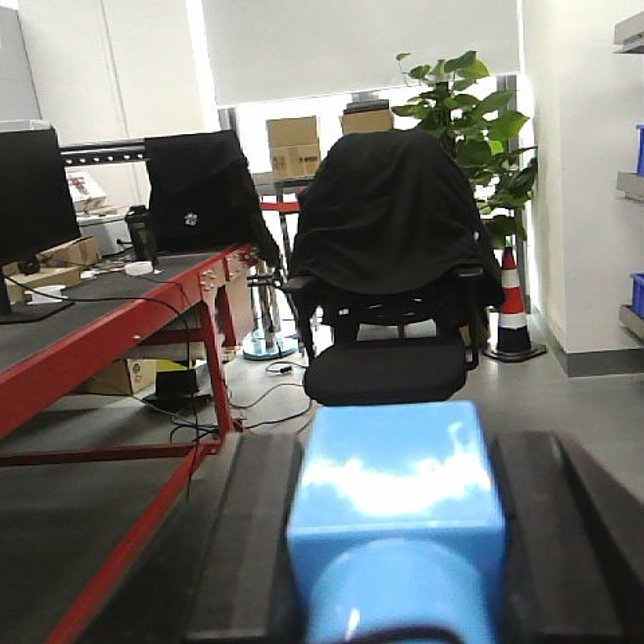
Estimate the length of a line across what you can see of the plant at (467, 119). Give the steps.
True size ≈ 78.4 cm
Opposite edges: (424, 64), (529, 199)
Size in the image = sqrt((529 - 424)^2 + (199 - 64)^2) = 171 px
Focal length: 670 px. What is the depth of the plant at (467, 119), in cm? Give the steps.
Distance = focal length * true size / size in the image = 670 * 78.4 / 171 = 307.2 cm
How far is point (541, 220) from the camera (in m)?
3.064
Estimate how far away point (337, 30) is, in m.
3.290
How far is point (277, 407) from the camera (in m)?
2.812
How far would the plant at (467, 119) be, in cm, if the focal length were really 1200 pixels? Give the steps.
Distance = focal length * true size / size in the image = 1200 * 78.4 / 171 = 550.2 cm
